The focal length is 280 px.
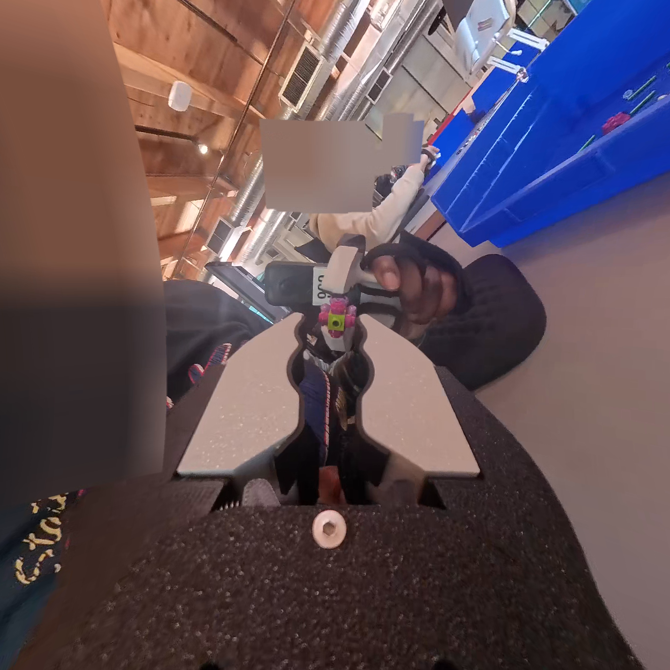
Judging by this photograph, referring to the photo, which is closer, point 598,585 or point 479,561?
point 479,561

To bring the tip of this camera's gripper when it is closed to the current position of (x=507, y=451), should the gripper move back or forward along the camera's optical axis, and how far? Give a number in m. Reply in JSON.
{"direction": "back", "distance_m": 0.077}

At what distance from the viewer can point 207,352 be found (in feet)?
0.857

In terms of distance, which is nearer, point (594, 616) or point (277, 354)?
point (594, 616)

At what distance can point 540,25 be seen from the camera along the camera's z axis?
13.343 ft

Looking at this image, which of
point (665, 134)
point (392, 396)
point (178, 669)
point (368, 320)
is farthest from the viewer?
point (665, 134)

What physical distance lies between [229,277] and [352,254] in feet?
3.123

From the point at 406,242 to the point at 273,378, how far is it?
160 millimetres

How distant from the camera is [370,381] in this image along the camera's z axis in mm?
89

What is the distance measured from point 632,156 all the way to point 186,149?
16.297 feet

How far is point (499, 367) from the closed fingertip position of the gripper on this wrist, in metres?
0.134

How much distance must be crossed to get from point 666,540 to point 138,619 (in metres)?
0.151

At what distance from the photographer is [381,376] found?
0.090m

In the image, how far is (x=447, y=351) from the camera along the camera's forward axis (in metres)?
0.247

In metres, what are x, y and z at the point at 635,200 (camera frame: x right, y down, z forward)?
(0.222, -0.100, 0.208)

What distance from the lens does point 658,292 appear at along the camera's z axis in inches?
5.91

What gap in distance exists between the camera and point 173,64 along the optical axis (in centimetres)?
295.1

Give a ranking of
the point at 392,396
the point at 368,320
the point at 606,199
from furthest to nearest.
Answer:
1. the point at 606,199
2. the point at 368,320
3. the point at 392,396

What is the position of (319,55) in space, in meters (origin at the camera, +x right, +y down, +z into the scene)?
(-0.200, -3.606, 3.624)

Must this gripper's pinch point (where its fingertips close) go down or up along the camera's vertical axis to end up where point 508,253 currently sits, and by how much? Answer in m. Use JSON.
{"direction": "up", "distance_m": 0.082}

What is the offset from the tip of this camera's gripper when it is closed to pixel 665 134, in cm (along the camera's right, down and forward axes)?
(21.0, -11.8, 3.2)

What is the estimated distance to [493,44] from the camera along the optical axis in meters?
0.896

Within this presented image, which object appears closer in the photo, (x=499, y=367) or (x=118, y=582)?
(x=118, y=582)

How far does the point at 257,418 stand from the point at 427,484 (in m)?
0.045

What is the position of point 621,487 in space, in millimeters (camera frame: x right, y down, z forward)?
(114, 61, 112)

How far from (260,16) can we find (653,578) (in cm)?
534.1

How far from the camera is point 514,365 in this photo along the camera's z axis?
0.643 ft
